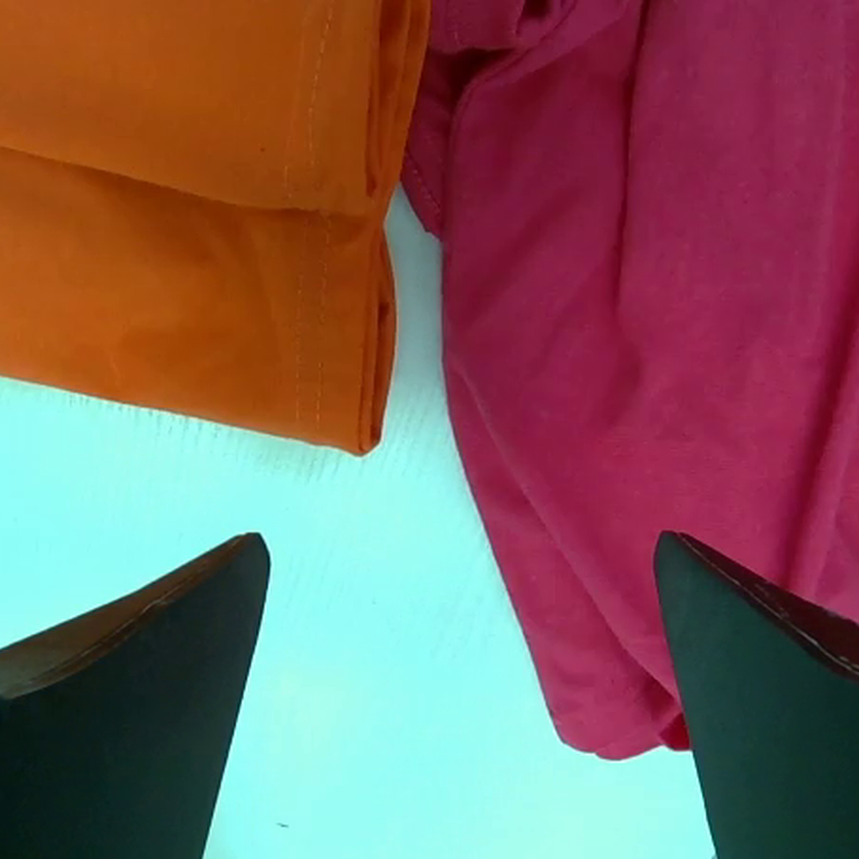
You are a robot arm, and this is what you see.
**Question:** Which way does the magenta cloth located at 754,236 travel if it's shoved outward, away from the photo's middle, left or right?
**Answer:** right

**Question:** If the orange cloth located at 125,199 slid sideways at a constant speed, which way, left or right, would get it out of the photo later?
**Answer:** right

